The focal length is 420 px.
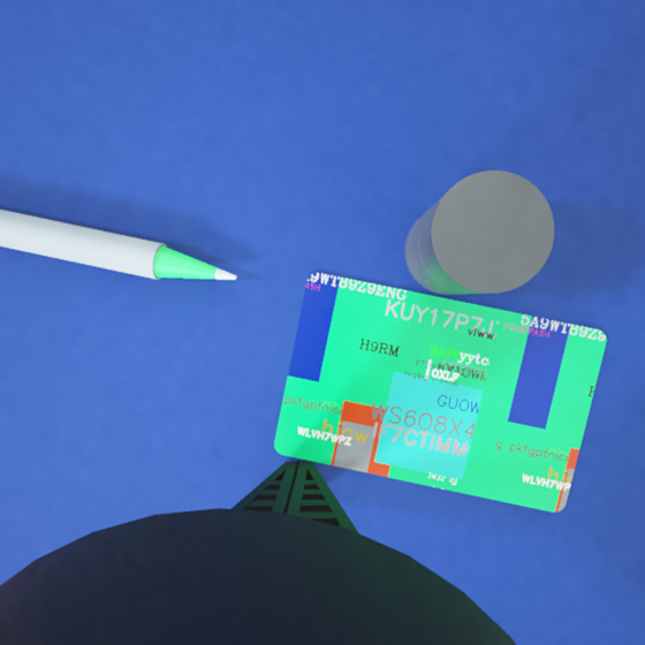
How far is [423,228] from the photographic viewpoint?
0.094 metres

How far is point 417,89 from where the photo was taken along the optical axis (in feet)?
0.379

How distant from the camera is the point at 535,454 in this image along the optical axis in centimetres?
11.9

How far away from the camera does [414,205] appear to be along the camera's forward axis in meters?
0.117

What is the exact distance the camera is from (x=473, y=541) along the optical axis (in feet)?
0.402

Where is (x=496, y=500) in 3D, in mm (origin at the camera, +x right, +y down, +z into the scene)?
(51, 52, 121)

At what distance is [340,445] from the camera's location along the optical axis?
0.397ft

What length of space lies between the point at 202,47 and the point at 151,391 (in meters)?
0.099

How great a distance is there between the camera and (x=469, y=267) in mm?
86

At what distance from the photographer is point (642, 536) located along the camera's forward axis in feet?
0.396

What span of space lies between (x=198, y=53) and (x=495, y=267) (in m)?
0.100

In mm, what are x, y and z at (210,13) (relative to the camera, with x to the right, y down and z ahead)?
(-31, -86, 116)

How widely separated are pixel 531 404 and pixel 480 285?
2.08 inches
